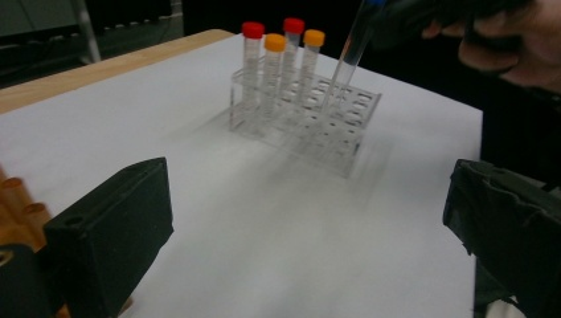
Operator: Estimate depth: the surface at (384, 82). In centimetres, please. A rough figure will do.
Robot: roughly 54 centimeters
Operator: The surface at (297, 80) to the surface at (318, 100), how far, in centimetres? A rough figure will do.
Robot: roughly 5 centimeters
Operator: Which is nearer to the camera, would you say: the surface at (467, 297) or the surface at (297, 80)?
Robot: the surface at (467, 297)
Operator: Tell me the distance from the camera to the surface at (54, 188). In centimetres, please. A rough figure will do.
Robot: roughly 26 centimeters
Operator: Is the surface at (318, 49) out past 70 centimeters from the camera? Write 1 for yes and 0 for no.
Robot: 0
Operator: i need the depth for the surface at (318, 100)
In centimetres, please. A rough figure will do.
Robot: roughly 31 centimeters
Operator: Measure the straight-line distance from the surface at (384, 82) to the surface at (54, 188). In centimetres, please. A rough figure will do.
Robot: roughly 52 centimeters
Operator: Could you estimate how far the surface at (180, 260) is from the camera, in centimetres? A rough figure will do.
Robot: roughly 22 centimeters
